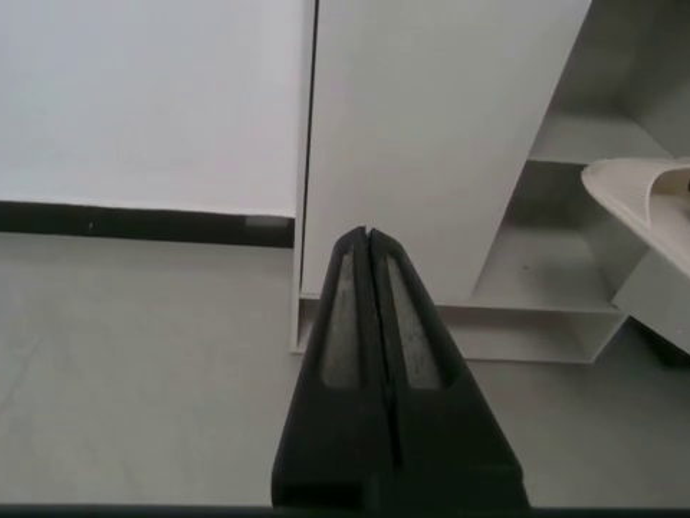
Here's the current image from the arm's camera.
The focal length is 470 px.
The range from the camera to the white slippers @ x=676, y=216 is 37.2 centimeters.
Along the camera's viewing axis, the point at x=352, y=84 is 42.3 centimeters out.
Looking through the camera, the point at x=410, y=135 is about 46.2 centimeters away.
